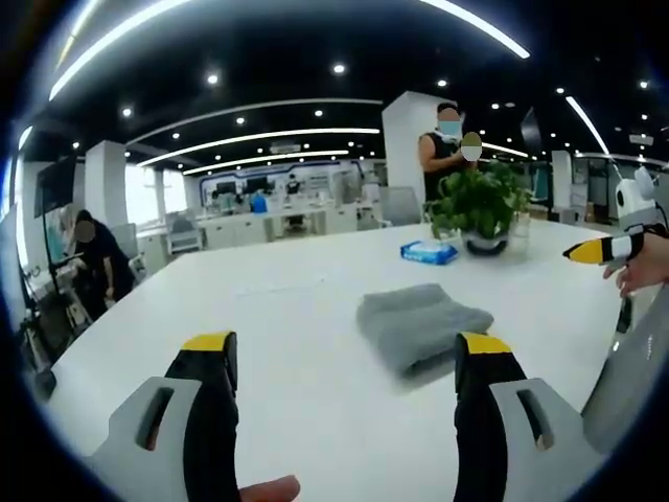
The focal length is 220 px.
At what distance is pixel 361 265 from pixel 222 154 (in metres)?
5.547

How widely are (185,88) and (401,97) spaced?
11.357ft

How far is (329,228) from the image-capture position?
2.901 m

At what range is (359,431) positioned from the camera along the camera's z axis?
16.4 centimetres

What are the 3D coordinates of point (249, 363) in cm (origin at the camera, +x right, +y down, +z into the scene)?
(-14.0, 17.9, 27.3)

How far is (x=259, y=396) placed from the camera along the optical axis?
0.692 feet

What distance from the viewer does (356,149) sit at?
536.8 centimetres

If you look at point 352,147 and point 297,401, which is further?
point 352,147

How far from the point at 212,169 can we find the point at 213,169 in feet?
0.102

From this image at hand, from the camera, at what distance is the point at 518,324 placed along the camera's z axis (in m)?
0.274

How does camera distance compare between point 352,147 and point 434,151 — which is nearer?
point 434,151

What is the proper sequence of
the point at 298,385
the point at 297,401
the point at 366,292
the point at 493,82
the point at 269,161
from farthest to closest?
the point at 269,161 → the point at 493,82 → the point at 366,292 → the point at 298,385 → the point at 297,401

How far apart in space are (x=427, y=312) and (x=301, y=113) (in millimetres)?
4566

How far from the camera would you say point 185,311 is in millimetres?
419

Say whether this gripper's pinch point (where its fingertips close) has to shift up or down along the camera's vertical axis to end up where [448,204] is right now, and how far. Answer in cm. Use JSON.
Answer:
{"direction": "up", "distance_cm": 17.5}

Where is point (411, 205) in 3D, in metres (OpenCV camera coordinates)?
(0.794, -0.437, 2.497)

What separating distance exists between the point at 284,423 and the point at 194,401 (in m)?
0.193

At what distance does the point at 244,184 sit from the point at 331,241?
488.3cm

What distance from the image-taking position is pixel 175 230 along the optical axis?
215.8 cm

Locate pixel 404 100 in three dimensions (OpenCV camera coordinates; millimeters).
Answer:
(1028, -2406, 3118)

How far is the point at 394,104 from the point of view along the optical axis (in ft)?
11.135

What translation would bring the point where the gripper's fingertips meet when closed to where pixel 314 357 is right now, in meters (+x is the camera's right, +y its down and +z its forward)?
(-0.040, 0.116, 0.167)

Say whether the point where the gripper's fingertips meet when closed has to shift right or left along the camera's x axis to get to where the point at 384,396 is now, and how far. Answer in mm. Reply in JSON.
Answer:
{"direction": "right", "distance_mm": 50}

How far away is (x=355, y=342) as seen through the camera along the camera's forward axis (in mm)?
320

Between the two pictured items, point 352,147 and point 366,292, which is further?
point 352,147

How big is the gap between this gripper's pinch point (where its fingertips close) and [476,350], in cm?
7.7

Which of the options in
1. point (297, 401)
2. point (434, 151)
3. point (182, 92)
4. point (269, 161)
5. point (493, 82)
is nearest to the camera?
point (297, 401)
